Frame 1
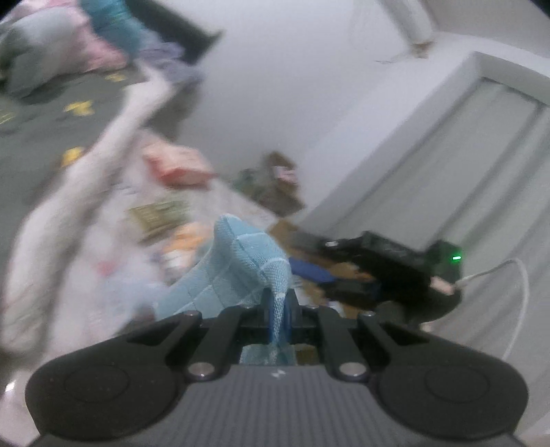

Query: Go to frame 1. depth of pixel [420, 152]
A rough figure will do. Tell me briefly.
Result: 66 inches.
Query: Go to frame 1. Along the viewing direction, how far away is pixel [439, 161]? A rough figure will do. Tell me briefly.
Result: Somewhere near 61 inches.
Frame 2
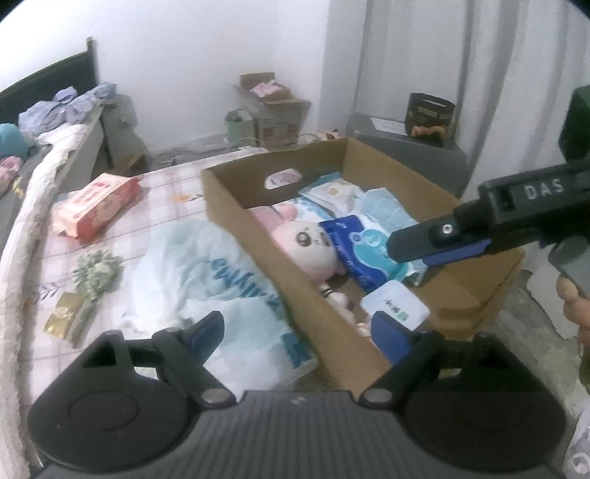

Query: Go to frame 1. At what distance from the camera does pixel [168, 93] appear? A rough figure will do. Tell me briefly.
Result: About 40 inches from the camera.
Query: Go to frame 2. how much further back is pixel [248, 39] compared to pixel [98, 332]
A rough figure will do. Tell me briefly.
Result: Estimated 45 inches.
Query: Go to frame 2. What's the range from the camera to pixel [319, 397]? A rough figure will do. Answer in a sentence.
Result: Pixel [319, 397] sits about 2 inches away.
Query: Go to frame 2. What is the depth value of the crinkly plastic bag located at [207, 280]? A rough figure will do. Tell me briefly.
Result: About 9 inches.
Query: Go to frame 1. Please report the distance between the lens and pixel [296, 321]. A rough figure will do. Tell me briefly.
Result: Roughly 4 inches from the viewpoint.
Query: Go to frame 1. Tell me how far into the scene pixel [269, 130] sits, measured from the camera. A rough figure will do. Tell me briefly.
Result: Maybe 78 inches.
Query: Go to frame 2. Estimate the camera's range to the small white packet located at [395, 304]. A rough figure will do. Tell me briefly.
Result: Roughly 11 inches.
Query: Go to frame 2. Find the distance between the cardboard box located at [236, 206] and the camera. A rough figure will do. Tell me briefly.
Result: 11 inches or so.
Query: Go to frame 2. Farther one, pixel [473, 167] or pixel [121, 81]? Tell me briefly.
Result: Pixel [121, 81], by depth.
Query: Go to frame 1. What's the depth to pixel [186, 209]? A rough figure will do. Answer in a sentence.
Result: The depth is 19 inches.
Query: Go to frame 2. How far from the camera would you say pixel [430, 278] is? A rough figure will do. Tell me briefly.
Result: About 14 inches from the camera.
